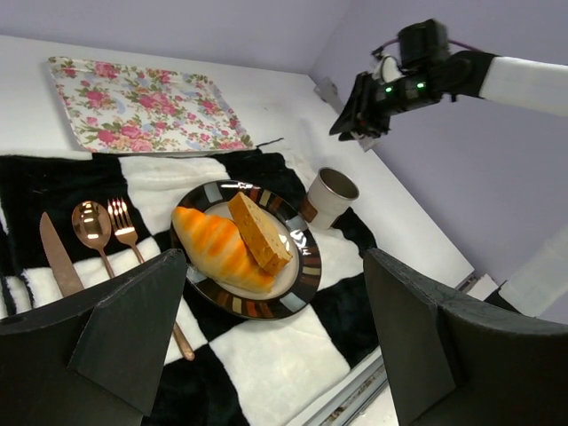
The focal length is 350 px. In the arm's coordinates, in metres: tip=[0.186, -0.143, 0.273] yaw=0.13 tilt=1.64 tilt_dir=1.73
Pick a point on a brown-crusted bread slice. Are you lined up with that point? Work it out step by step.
Brown-crusted bread slice: pixel (259, 232)
Going straight down, the gripper lands at: (149, 407)
Gap right in the picture ≈ 0.070 m
Gap up in the picture ≈ 0.185 m
Picture right, in the arm's axes = (cos(yaw), sin(yaw)) = (cos(0.13), sin(0.13)) = (0.992, 0.130)
Picture up, in the arm's axes = (-sin(yaw), cos(yaw)) = (-0.130, 0.992)
Move = gap right · picture right + gap up · picture up = 0.070 · (0.992, 0.130) + 0.185 · (-0.130, 0.992) = (0.045, 0.193) m
New position = tip + move = (0.186, -0.143) + (0.045, 0.193) = (0.231, 0.050) m
Length of the move = √(0.045² + 0.193²) = 0.198 m
Lined up (within 0.02 m)? 0.198 ≥ 0.02, so no
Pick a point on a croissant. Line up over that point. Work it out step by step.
Croissant: pixel (214, 244)
Going straight down, the gripper lands at: (149, 407)
Gap right in the picture ≈ 0.023 m
Gap up in the picture ≈ 0.164 m
Picture right, in the arm's axes = (cos(yaw), sin(yaw)) = (cos(0.13), sin(0.13)) = (0.992, 0.130)
Picture up, in the arm's axes = (-sin(yaw), cos(yaw)) = (-0.130, 0.992)
Move = gap right · picture right + gap up · picture up = 0.023 · (0.992, 0.130) + 0.164 · (-0.130, 0.992) = (0.001, 0.166) m
New position = tip + move = (0.186, -0.143) + (0.001, 0.166) = (0.187, 0.023) m
Length of the move = √(0.001² + 0.166²) = 0.166 m
Lined up to begin with (within 0.02 m)? 0.166 ≥ 0.02, so no
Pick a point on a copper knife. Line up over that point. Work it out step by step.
Copper knife: pixel (66, 275)
Going straight down, the gripper lands at: (149, 407)
Gap right in the picture ≈ -0.110 m
Gap up in the picture ≈ 0.105 m
Picture right, in the arm's axes = (cos(yaw), sin(yaw)) = (cos(0.13), sin(0.13)) = (0.992, 0.130)
Picture up, in the arm's axes = (-sin(yaw), cos(yaw)) = (-0.130, 0.992)
Move = gap right · picture right + gap up · picture up = -0.110 · (0.992, 0.130) + 0.105 · (-0.130, 0.992) = (-0.123, 0.090) m
New position = tip + move = (0.186, -0.143) + (-0.123, 0.090) = (0.063, -0.053) m
Length of the move = √((-0.123)² + 0.090²) = 0.152 m
Lined up to begin with (within 0.02 m)? 0.152 ≥ 0.02, so no
